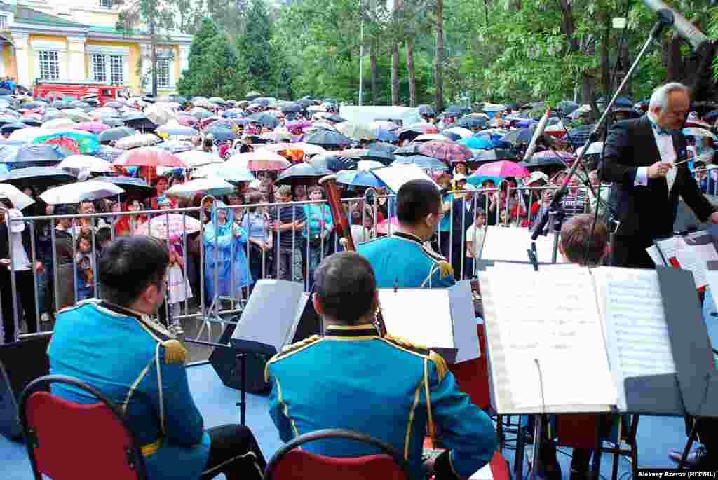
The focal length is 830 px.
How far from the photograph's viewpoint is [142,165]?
1321 cm

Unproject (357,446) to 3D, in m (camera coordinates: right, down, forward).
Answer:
(0.00, 0.72, 2.90)

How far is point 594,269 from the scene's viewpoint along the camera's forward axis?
3.27 meters

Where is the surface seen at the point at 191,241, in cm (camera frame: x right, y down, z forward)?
(-171, 1, 846)

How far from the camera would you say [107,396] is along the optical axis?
3.18 m

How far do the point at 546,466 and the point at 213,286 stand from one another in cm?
438

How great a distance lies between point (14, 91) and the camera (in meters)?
52.2

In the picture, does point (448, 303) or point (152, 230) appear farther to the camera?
point (152, 230)

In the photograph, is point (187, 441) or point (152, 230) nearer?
point (187, 441)

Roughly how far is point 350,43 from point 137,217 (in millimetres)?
41126

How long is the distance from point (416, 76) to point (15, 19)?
38845 mm

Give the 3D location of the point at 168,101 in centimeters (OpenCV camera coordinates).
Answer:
(-1050, -762, 4553)

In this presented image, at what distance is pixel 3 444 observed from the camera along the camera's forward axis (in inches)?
206

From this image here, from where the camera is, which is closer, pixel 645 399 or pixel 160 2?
pixel 645 399

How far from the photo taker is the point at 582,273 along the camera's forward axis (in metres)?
3.25

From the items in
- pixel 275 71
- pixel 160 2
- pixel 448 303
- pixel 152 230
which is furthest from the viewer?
pixel 160 2

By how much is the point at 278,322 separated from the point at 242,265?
3629 millimetres

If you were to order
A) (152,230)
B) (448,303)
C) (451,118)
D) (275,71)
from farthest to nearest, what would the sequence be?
1. (275,71)
2. (451,118)
3. (152,230)
4. (448,303)

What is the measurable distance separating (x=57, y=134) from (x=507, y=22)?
10.6m

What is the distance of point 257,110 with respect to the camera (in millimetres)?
38438

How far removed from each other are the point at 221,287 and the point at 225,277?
157 mm

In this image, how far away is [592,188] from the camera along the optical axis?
14.9ft

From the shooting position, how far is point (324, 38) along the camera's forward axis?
49.1m
